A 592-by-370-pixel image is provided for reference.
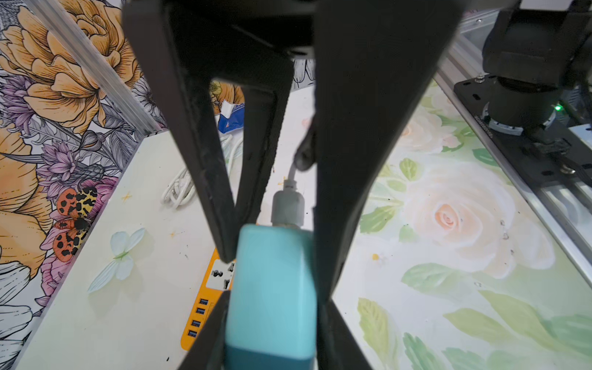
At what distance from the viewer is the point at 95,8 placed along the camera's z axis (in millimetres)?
496

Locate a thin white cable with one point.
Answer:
[182, 187]

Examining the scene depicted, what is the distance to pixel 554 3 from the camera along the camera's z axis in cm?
23.0

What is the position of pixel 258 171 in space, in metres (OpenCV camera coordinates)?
(-0.016, -0.006, 0.102)

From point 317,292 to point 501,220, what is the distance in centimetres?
30.4

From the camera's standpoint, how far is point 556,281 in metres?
0.252

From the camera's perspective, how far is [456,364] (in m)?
0.238

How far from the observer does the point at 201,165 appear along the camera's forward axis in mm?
70

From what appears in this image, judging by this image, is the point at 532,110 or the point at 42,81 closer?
the point at 532,110

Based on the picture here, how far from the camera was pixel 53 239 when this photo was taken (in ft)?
1.499

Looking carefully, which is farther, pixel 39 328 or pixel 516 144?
pixel 39 328

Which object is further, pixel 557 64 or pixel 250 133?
pixel 557 64

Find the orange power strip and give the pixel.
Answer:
(205, 307)

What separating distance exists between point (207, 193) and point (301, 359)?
52 millimetres

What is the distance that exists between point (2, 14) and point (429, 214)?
80.7cm

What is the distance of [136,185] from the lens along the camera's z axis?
0.538 metres

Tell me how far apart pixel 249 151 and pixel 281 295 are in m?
0.053

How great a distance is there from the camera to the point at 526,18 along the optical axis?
24.5 cm

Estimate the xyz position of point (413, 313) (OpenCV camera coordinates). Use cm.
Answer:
(11.6, 11.9, 26.6)
